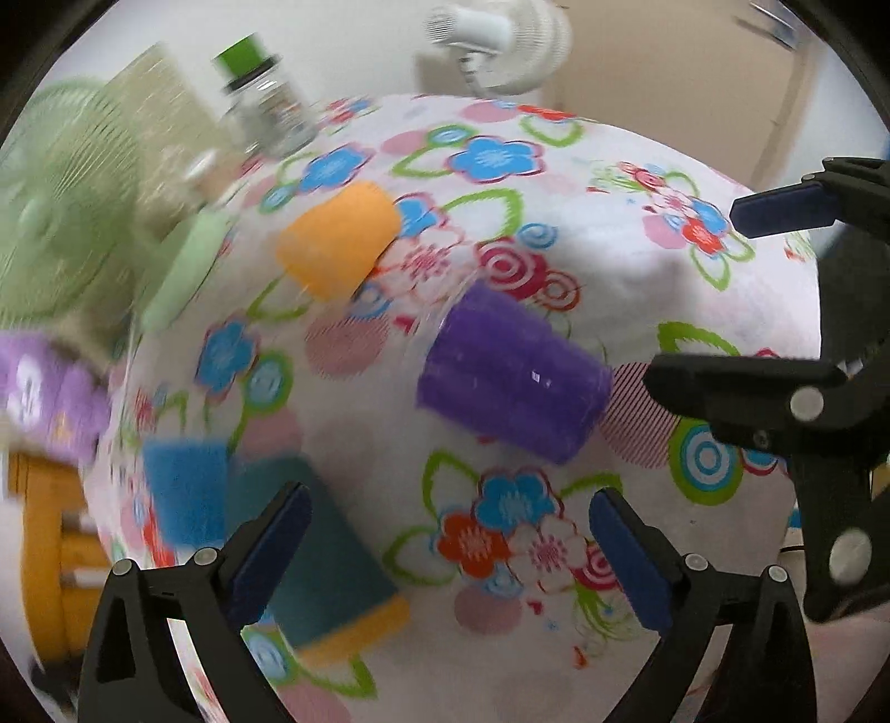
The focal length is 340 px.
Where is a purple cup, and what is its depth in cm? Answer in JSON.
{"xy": [499, 372], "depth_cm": 12.8}
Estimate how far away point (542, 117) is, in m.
0.26
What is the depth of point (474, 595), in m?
0.16
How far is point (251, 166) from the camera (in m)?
0.35
